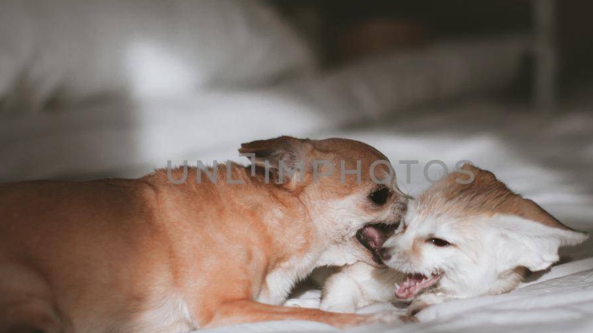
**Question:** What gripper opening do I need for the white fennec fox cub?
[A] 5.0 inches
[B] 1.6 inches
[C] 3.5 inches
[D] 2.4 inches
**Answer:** [C] 3.5 inches

